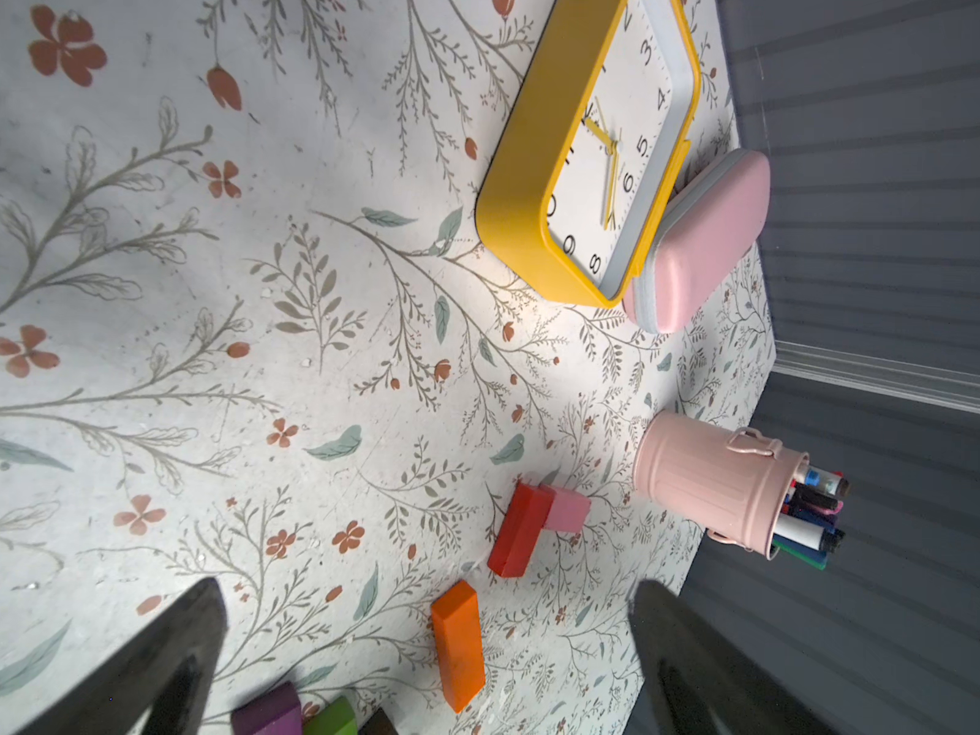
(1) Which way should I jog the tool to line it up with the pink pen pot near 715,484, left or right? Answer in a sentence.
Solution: The pink pen pot near 715,484 is positioned to the gripper's right.
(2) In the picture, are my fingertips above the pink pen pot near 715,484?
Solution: No.
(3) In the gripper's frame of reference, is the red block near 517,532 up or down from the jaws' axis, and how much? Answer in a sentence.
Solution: The gripper's vertical error to the red block near 517,532, expressed in its own frame, is 13.3 centimetres down.
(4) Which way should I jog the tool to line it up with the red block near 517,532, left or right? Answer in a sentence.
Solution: The red block near 517,532 is positioned to the gripper's right.
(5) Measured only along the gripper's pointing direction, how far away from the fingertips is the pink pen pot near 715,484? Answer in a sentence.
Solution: To be level with the pink pen pot near 715,484, the gripper must still advance 21.4 centimetres.
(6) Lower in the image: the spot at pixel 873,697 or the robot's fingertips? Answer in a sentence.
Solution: In the image, the spot at pixel 873,697 appears lower than the robot's fingertips.
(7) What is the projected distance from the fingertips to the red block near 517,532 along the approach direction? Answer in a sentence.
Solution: The axial distance from the jaws to the red block near 517,532 is 14.1 centimetres.
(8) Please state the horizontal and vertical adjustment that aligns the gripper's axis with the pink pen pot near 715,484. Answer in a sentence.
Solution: The alignment correction needed for the pink pen pot near 715,484 in the end effector's frame is 24.7 centimetres to the right and 15.9 centimetres down.
